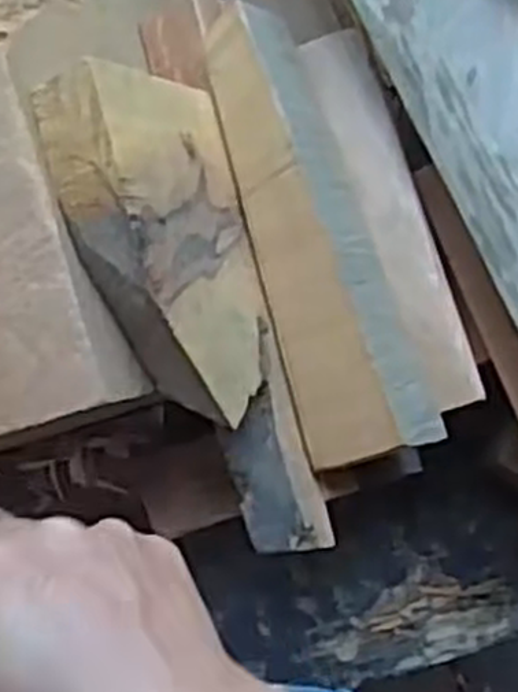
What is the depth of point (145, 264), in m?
0.48
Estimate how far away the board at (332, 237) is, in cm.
55.8
